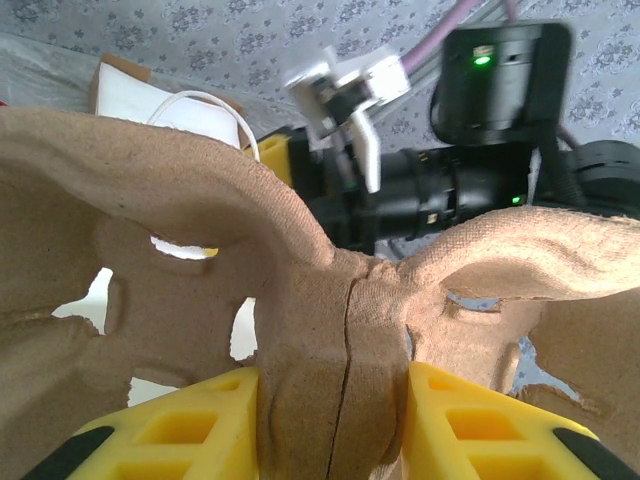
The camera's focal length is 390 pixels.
(1) Estimate the camera's range to the spot at pixel (362,425). Answer in a sentence.
Solution: The spot at pixel (362,425) sits about 8.0 centimeters away.
(2) Give me the range from the camera to the brown carrier at (300,250). Tell me briefly.
Solution: 7.8 centimeters, roughly.
(3) In three-dimensional space, how far apart are the spot at pixel (347,168) and the brown carrier at (300,250)? Answer in a sentence.
Solution: My estimate is 16.8 centimeters.
